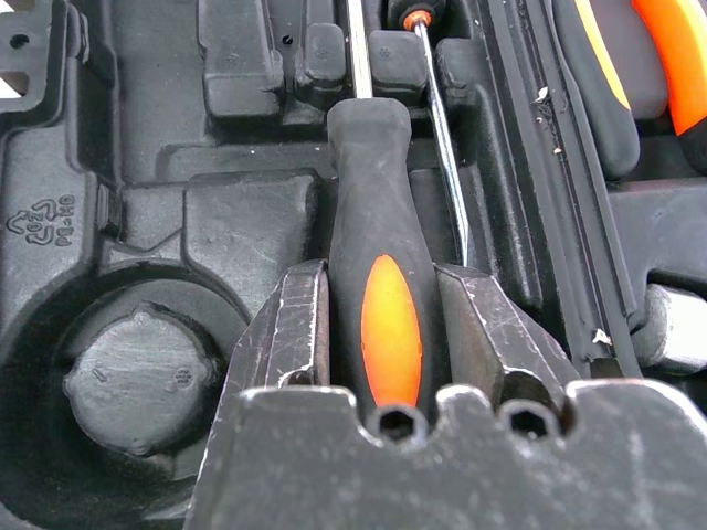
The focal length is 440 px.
What's the depth to the black tool case at (145, 221), in mm? No need to be exact. Reply in plain English. -> It's roughly 110 mm from the lens.
Estimate the extra distance from the camera to the surface at (602, 237) compared with the surface at (446, 313). Give it in mm. No need to be exact. Reply in plain English. -> Roughly 26 mm.
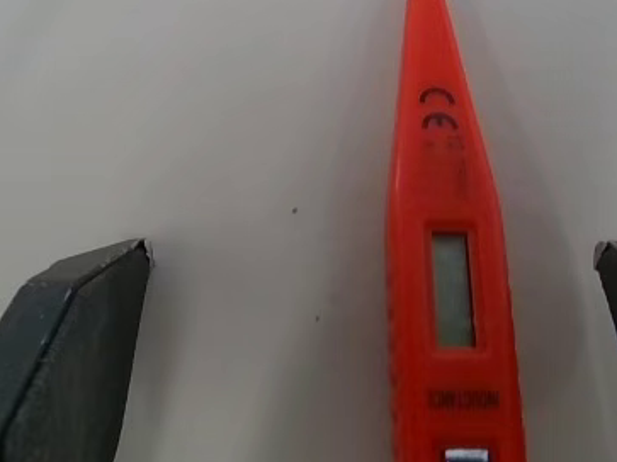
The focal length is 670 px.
What's the depth to the surface at (228, 145), in mm? No need to be exact. Reply in plain English. -> It's roughly 110 mm from the lens.
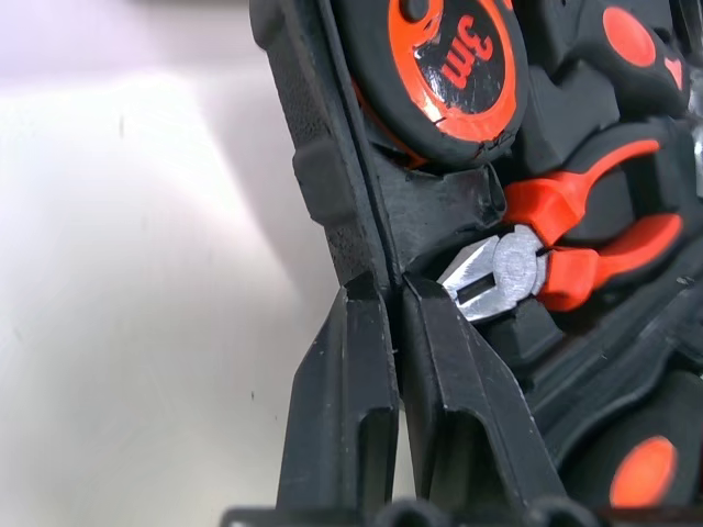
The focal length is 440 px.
What's the depth to the black tool case at (330, 186), in mm? No need to be exact. Reply in plain English. -> It's roughly 92 mm from the lens.
